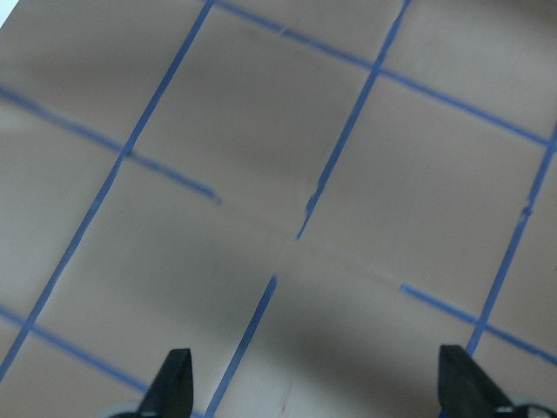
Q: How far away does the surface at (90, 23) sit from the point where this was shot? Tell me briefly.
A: About 536 millimeters from the camera.
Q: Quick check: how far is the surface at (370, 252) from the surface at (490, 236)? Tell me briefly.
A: I get 147 millimeters.
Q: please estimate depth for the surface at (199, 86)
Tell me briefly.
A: Roughly 520 millimeters from the viewpoint.
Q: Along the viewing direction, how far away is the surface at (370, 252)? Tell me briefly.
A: 484 millimeters from the camera.
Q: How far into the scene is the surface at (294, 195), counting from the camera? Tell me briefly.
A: Depth: 496 millimeters.
